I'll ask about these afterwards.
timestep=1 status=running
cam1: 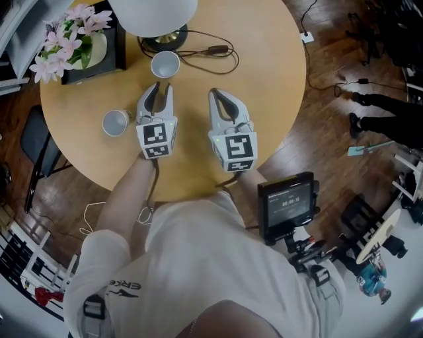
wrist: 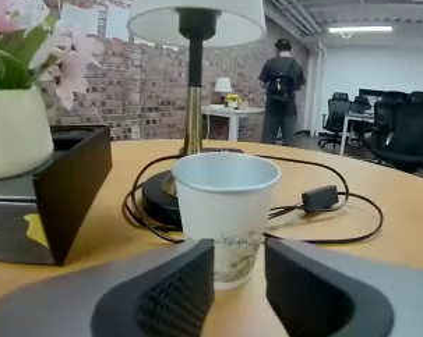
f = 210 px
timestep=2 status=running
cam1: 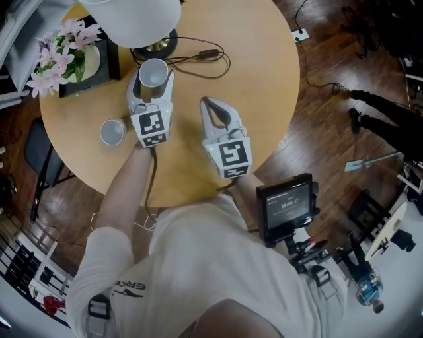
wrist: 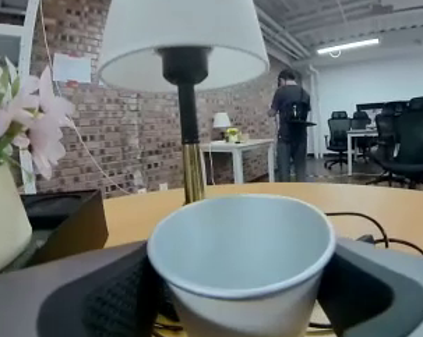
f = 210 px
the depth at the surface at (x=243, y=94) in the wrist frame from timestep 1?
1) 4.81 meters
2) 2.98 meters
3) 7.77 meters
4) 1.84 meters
2
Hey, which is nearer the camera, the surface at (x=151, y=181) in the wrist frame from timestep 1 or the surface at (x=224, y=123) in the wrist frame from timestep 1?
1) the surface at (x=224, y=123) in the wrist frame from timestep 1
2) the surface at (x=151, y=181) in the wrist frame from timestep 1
2
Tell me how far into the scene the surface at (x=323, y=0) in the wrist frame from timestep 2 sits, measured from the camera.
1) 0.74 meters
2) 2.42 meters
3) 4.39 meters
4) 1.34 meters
2
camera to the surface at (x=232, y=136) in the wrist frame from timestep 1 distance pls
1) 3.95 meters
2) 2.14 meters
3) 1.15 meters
2
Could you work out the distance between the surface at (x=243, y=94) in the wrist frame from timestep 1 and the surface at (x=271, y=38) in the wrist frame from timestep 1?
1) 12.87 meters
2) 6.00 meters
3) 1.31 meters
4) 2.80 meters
3
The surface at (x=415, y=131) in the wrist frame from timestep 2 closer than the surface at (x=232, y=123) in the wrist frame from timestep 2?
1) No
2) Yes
2
